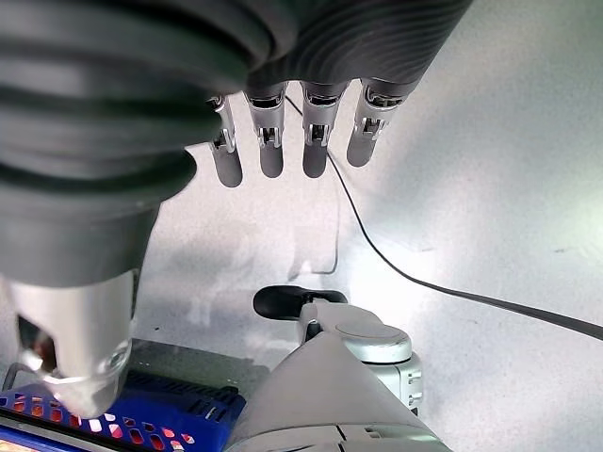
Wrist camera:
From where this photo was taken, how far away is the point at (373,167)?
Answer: 665 millimetres or so.
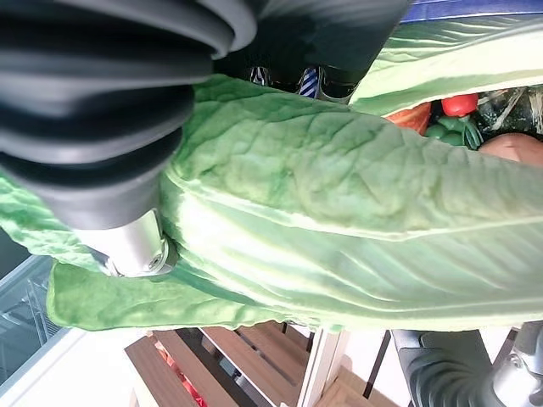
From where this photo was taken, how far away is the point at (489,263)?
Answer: 77 millimetres or so.
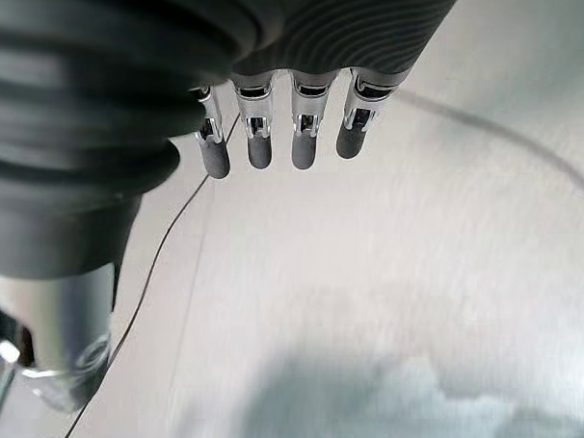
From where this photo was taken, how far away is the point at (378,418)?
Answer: 433 millimetres or so.
